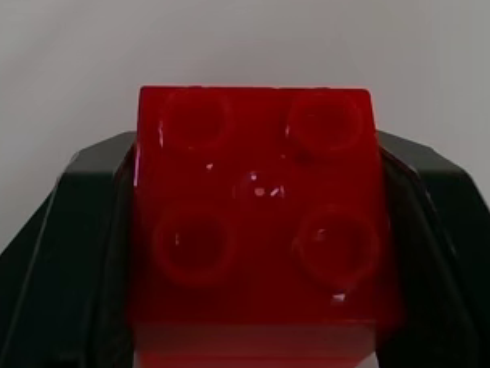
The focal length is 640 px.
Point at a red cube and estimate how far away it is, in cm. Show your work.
Position in the image: (260, 225)
Edge pixels: (132, 234), (389, 234)
Size in pixels = 389 - 132 = 257 px
Actual size ≈ 3.0 cm
Distance = focal length * actual size / size in pixels = 640 * 3.0 / 257 = 7.5 cm
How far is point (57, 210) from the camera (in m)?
0.066
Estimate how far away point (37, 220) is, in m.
0.067
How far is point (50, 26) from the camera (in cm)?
13.4
